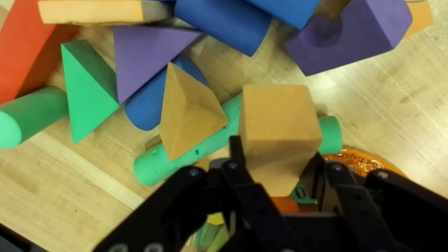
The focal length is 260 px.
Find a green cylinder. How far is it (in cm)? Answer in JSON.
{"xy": [30, 113], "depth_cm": 23.8}
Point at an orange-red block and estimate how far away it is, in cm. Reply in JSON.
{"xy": [32, 39], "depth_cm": 22.9}
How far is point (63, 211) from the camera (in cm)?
36.1
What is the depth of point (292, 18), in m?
0.167
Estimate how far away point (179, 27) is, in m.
0.234
